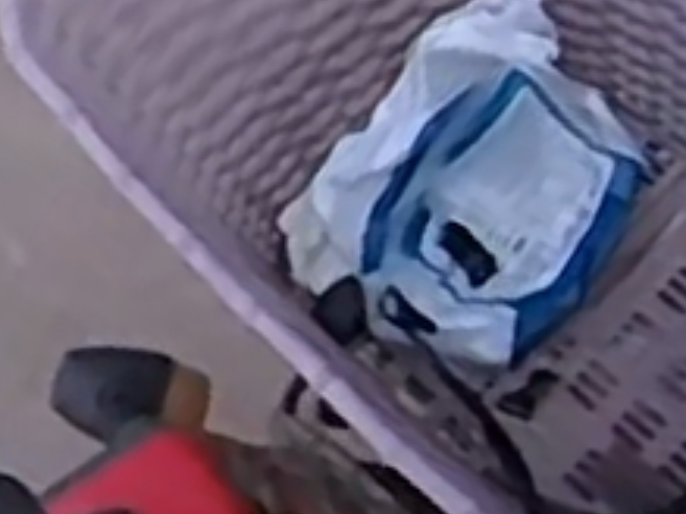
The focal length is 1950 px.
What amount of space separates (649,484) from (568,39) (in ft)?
0.68

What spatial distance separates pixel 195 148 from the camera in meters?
0.86

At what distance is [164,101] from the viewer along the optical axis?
0.83 meters

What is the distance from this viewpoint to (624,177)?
88.7cm

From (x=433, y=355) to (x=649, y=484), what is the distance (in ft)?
0.37

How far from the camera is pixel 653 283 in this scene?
898 mm

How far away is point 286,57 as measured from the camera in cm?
87.0

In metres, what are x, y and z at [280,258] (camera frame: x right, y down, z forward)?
(-0.029, 0.001, 0.902)

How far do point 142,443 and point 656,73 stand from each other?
0.29m

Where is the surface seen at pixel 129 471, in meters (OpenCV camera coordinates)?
(-0.081, 0.081, 0.752)

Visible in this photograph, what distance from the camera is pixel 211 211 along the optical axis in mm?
874

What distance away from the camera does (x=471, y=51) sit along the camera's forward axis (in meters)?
0.89

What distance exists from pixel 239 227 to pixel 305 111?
0.06m

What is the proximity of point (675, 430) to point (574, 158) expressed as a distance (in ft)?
0.43

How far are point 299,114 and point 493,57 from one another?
9.3 cm

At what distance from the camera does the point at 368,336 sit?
89.4 centimetres

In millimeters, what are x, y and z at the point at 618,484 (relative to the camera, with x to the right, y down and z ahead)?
(122, 101, 864)

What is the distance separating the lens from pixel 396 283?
2.867ft
